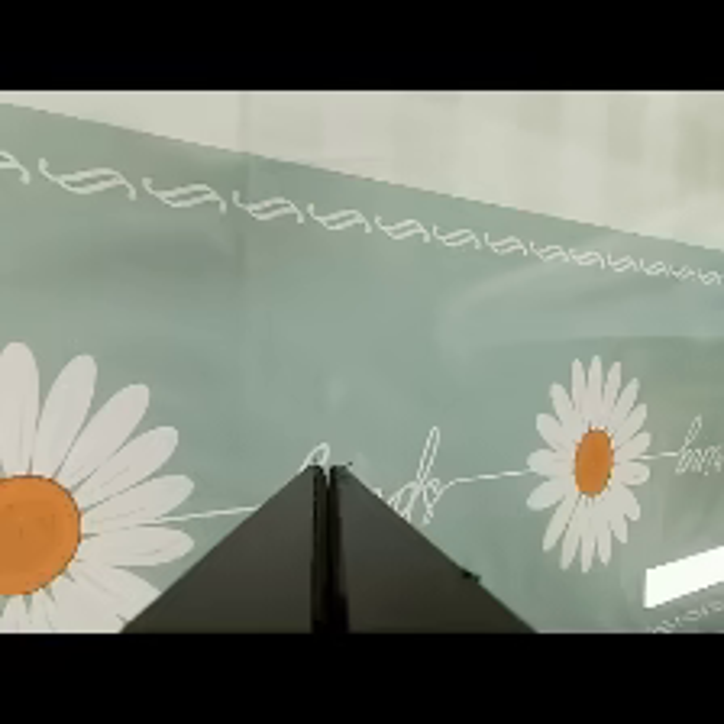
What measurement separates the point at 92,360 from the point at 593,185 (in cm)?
29.5

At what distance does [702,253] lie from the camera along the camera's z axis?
1.646 ft

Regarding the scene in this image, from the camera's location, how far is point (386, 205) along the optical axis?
331mm

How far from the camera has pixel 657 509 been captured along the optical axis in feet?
1.570

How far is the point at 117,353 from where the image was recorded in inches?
10.21

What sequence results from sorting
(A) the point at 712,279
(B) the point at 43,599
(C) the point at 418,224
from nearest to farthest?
(B) the point at 43,599 → (C) the point at 418,224 → (A) the point at 712,279

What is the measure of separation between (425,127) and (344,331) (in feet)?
0.333

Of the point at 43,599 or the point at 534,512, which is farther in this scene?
the point at 534,512

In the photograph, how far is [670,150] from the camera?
47.2 centimetres

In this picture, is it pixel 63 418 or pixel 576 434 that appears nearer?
pixel 63 418

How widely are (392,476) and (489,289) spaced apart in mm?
105

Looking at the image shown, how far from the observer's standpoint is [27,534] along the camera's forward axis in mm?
243

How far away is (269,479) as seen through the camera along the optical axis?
298 mm

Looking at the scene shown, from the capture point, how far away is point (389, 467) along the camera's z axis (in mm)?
337

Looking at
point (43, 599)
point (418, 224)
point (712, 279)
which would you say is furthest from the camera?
point (712, 279)

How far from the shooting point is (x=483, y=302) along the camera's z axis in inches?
14.59

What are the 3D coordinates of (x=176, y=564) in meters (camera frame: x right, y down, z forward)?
(-0.057, 0.067, 0.275)

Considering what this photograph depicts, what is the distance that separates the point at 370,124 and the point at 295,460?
0.468 feet

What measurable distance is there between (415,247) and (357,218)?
0.113 feet

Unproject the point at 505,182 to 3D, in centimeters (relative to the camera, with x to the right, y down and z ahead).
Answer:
(8.2, -9.4, 37.8)

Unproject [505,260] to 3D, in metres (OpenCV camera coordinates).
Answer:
(0.082, -0.056, 0.380)

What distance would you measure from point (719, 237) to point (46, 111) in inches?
17.24
